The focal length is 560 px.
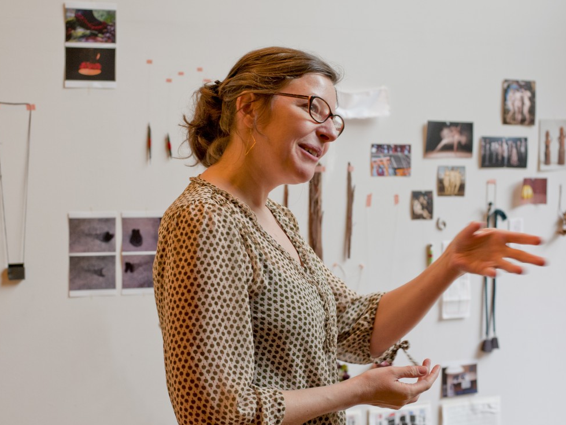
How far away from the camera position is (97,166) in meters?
1.98

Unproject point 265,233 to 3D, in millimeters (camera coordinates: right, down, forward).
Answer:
(-33, 38, 1050)

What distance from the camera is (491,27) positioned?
2.32 metres

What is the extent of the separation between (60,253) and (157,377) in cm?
56

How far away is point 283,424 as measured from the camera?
36.7 inches

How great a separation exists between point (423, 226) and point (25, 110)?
60.8 inches

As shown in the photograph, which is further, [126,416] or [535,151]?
[535,151]

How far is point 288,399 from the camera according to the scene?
0.92 meters

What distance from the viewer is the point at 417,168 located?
2.26 m

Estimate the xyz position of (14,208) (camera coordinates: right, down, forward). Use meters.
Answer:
(-0.91, -0.01, 1.93)

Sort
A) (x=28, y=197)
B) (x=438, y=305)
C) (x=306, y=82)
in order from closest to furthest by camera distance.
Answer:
(x=306, y=82)
(x=28, y=197)
(x=438, y=305)

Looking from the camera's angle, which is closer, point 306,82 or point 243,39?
point 306,82

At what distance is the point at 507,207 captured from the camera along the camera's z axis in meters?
2.37

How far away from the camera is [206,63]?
6.71 feet

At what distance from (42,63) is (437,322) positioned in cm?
178

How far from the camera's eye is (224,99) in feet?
3.66

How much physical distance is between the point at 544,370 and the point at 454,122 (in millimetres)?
1159

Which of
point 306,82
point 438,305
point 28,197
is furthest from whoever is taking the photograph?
point 438,305

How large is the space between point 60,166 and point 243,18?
0.84m

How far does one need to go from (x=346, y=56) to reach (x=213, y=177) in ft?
4.19

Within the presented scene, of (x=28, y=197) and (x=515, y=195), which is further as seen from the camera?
(x=515, y=195)

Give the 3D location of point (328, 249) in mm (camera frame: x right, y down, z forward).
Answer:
(179, 143, 2188)

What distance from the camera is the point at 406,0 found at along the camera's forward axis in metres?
2.21
